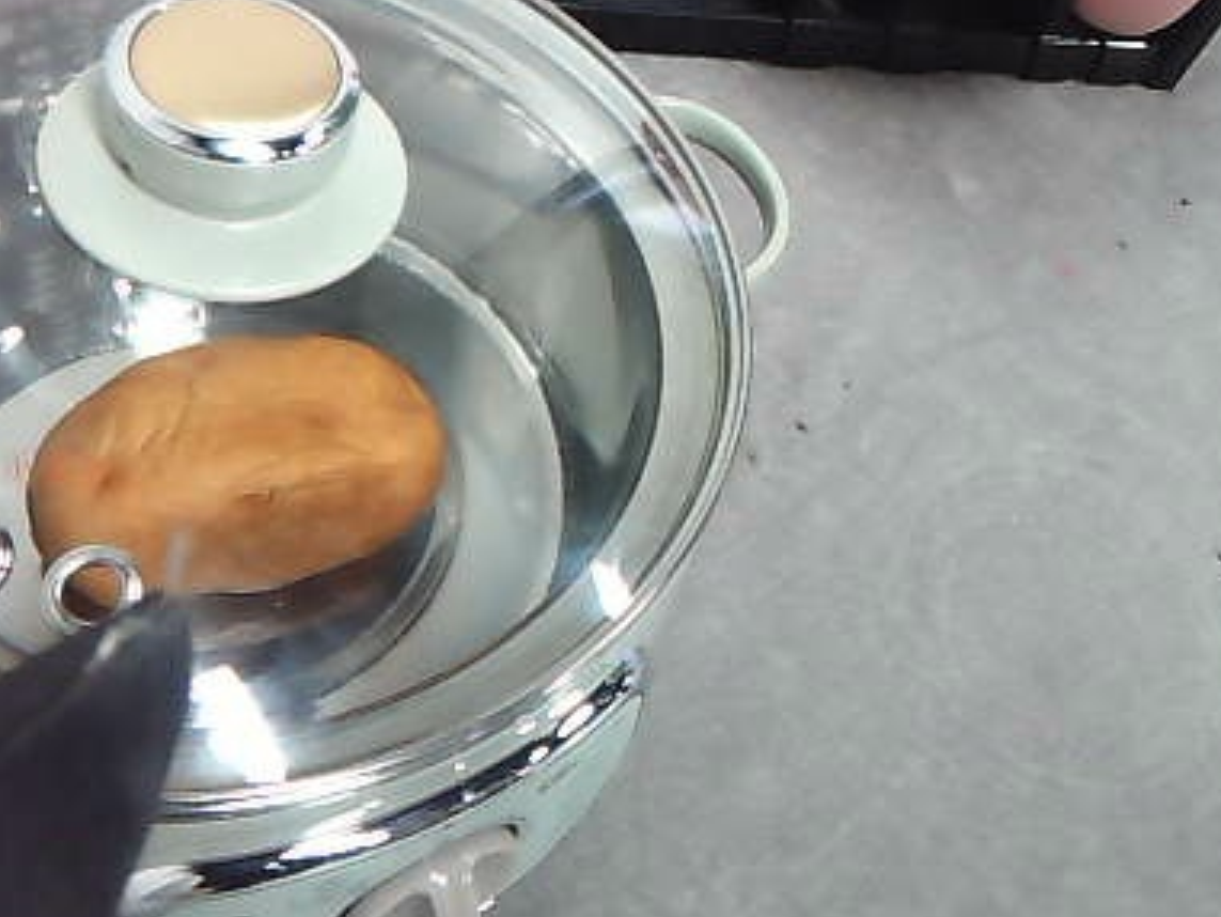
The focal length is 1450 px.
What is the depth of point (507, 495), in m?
0.425
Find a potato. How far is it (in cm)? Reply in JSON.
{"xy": [245, 466], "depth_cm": 33.5}
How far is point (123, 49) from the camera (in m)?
0.278
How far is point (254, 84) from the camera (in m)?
0.281
